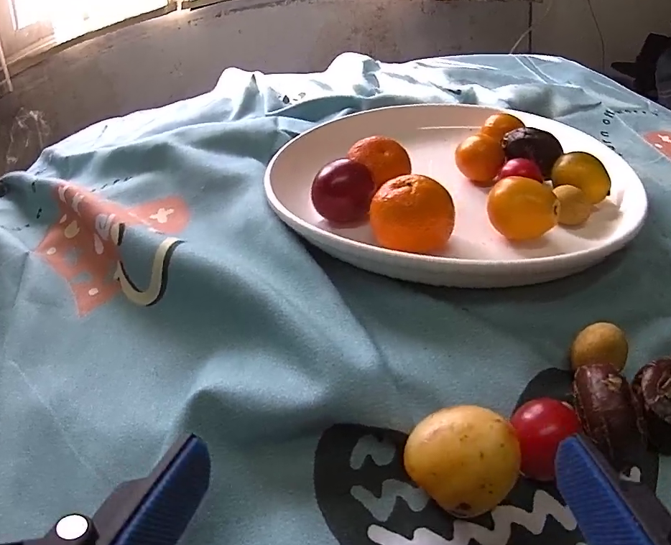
* **point <140, 54> ↔ point <264, 417> distance (centimetres):** 104.9
* **point <416, 386> ↔ point <274, 292> distance (centimetres):** 7.2
* **point <85, 239> ↔ point <30, 493> distance (centimetres):** 18.6
* **point <343, 350> depth (centimetres):** 16.7
